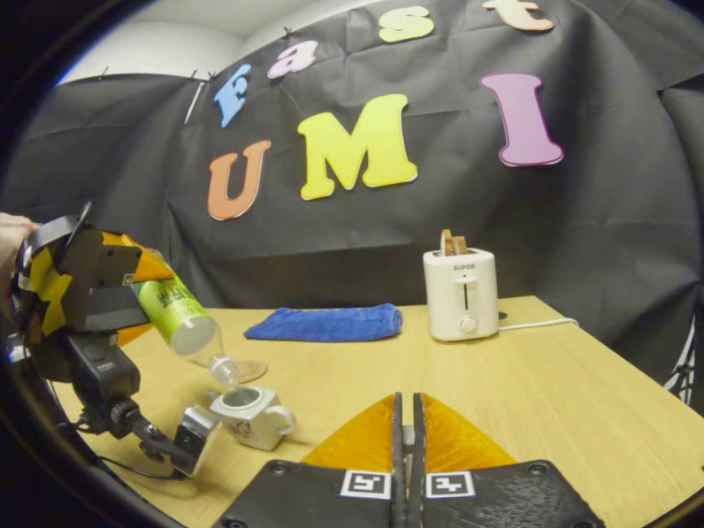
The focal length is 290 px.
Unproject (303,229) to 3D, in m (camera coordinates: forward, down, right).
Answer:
(0.827, -0.115, -0.146)

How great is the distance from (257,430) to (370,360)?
25.7 centimetres

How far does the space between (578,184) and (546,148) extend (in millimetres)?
125

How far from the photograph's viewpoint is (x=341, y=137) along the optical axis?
766 mm

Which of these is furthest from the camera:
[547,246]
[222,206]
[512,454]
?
[222,206]

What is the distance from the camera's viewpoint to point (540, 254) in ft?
1.85

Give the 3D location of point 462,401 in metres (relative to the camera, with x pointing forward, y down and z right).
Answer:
(0.268, 0.179, 0.119)

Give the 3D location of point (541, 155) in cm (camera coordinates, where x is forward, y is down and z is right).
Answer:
(48.8, -29.1, 41.3)

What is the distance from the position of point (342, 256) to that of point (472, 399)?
56.8 cm

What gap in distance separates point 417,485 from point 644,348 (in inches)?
29.70

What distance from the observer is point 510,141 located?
52.1 cm

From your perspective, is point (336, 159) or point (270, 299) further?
point (270, 299)

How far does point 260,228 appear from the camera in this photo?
2.948 feet

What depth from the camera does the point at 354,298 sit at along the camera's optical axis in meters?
0.79

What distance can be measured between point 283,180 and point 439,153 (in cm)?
49.5

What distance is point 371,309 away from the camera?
0.66 m

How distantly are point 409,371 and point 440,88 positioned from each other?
2.559ft

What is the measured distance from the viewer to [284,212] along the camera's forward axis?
859 mm

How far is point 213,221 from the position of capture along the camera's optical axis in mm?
1006

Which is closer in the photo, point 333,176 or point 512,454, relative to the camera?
point 512,454

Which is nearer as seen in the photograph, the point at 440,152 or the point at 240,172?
the point at 440,152

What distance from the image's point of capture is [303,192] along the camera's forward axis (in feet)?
2.73

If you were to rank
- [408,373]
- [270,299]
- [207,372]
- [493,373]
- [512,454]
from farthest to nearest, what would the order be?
1. [270,299]
2. [207,372]
3. [408,373]
4. [493,373]
5. [512,454]
